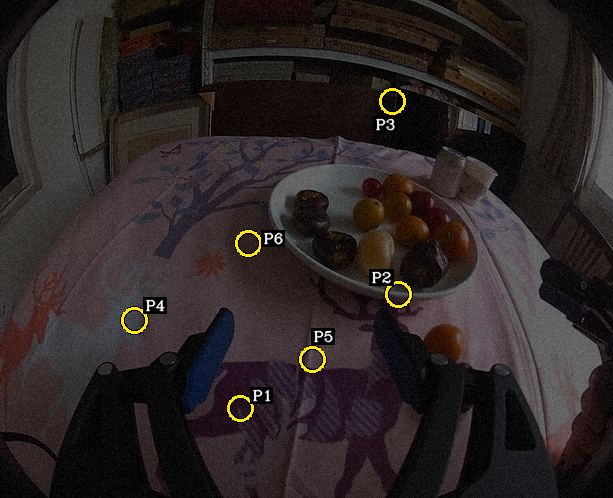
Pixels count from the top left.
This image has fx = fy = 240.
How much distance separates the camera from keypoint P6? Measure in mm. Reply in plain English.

Looks like 244 mm.

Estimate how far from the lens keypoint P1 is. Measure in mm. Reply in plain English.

127 mm from the camera.

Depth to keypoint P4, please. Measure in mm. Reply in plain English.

Estimated at 160 mm.

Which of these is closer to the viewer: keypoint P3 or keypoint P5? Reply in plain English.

Keypoint P5 is closest.

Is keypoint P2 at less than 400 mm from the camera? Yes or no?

yes

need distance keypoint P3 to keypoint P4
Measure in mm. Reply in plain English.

I get 1221 mm.

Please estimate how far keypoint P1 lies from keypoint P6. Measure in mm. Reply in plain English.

About 163 mm.

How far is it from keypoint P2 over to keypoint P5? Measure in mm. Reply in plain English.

That's roughly 80 mm.

